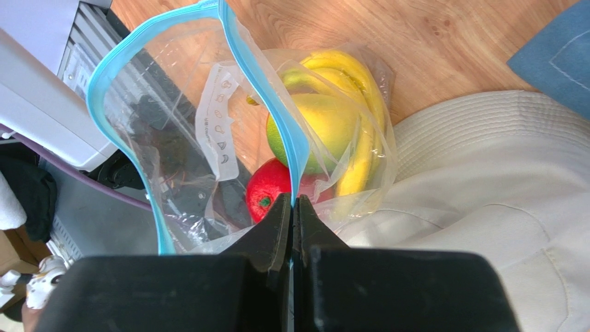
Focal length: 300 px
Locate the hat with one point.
(485, 173)
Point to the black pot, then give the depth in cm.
I don't see any black pot in this image.
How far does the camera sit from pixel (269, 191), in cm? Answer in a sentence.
Its depth is about 25.1cm.
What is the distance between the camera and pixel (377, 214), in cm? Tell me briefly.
Roughly 22.3cm.
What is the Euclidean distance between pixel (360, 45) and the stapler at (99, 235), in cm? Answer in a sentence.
I'd need a view that shows the stapler, and this one doesn't.
